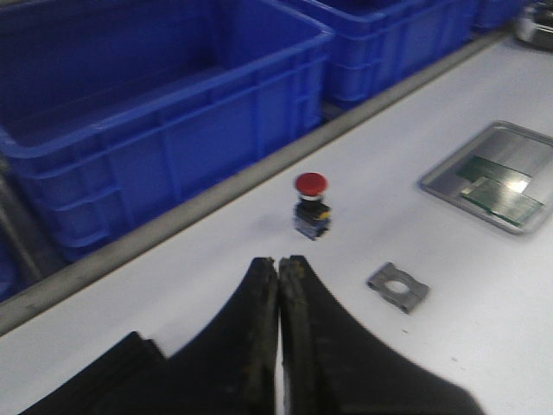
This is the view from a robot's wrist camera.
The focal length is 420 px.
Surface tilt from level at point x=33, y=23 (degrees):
87
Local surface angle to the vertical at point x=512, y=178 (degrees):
89
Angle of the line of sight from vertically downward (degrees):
49
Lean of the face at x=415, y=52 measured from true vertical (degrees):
8
